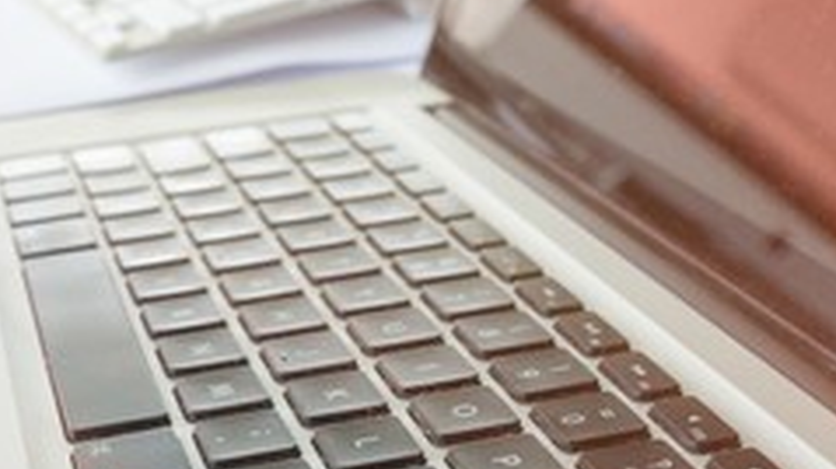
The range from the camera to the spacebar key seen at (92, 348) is 49.6 centimetres.
